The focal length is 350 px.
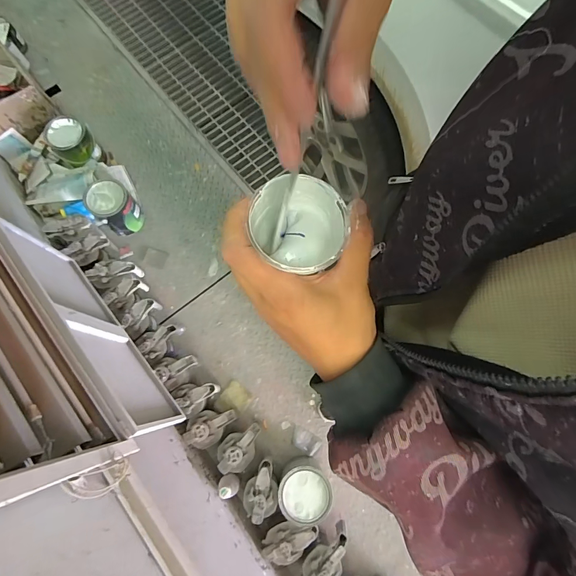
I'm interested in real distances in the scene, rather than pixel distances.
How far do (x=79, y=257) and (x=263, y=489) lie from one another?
3.350 feet

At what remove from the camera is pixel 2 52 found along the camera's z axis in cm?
153.1

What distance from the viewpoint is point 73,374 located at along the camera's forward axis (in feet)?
2.316

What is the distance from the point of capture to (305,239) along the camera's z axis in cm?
27.7

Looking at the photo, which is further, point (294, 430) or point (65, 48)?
point (65, 48)

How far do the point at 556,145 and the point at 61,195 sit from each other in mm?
1662

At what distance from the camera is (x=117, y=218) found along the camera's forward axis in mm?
1340

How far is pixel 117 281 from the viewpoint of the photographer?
1.283 m

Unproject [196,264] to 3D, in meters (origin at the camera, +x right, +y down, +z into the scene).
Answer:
(-0.371, -0.096, 1.438)

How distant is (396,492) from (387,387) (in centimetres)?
6.5

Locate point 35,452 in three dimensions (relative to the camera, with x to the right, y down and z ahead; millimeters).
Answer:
(-335, 218, 471)

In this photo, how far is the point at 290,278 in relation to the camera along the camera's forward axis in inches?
9.64

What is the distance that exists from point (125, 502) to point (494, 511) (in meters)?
0.656

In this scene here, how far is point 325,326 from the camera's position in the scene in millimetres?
248

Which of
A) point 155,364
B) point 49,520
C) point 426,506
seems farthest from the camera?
point 155,364

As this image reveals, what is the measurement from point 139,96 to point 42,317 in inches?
53.16

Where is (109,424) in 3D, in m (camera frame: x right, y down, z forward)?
(-0.338, 0.259, 0.672)

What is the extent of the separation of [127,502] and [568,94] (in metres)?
0.824

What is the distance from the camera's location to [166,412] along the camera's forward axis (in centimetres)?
93.9

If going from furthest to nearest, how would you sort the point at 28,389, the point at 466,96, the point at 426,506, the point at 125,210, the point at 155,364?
the point at 125,210, the point at 155,364, the point at 28,389, the point at 466,96, the point at 426,506

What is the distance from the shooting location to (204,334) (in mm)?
1355

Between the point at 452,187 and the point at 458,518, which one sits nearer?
the point at 458,518
